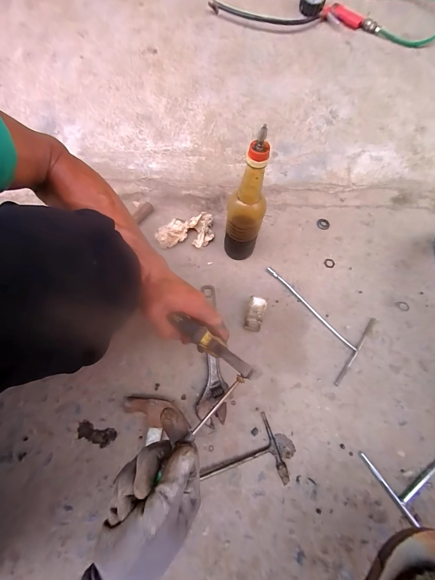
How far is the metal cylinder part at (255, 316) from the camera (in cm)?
53.9
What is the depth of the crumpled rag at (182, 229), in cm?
61.8
